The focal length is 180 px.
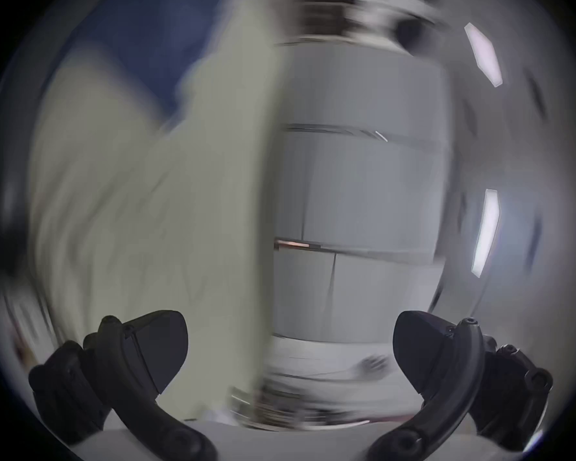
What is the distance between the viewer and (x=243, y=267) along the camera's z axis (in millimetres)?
832

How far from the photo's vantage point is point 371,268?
1.530 meters

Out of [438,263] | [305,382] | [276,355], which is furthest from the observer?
[276,355]

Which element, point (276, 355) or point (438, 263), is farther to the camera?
point (276, 355)

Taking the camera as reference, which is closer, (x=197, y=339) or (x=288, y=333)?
(x=197, y=339)

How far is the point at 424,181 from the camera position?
121.5 cm

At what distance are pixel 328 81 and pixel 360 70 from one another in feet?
1.026

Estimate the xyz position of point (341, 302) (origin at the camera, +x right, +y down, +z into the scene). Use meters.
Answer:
(0.530, 0.723, 1.701)

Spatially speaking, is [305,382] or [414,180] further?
[305,382]

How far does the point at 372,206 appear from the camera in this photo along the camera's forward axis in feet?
4.570

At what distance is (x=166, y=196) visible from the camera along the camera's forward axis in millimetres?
390

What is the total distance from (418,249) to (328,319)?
1.164 m

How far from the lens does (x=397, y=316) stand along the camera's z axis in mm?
1604

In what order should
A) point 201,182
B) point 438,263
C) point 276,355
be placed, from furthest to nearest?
point 276,355
point 438,263
point 201,182

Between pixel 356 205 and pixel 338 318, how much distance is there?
3.932ft

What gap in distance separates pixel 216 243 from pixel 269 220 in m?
0.524

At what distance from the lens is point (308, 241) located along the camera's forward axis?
5.284ft

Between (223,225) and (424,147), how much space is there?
1.584m

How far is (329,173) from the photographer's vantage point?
141.0cm

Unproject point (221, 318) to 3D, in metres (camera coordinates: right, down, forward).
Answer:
(-0.265, 0.350, 0.653)

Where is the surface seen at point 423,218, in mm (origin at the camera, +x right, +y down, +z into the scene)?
(1153, -93, 1297)

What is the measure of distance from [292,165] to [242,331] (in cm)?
125.6

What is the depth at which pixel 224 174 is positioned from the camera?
1.981 feet
